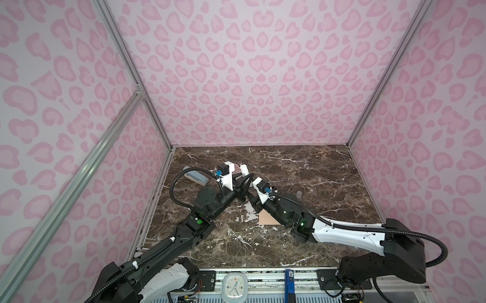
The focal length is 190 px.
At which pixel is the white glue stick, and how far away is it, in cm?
(244, 171), 66.4 cm
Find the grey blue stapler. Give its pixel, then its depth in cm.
(196, 176), 102.7 cm
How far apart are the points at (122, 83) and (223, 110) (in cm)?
48.0
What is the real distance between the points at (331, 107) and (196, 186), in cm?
87.4
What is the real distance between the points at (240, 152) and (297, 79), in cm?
52.5
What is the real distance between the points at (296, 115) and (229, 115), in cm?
38.9
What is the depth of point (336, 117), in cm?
112.4
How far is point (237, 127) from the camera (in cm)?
116.1
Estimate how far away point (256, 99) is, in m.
1.025
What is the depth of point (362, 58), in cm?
87.3
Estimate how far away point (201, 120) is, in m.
1.123
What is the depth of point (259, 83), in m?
0.965
